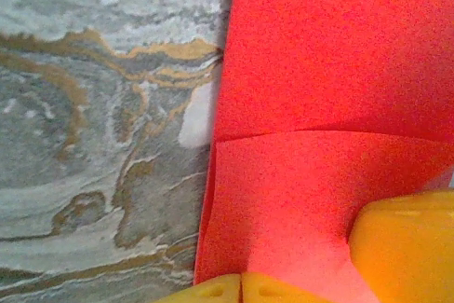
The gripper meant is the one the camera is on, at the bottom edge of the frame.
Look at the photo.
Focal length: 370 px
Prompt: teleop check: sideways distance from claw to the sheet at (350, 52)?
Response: 1 in to the right

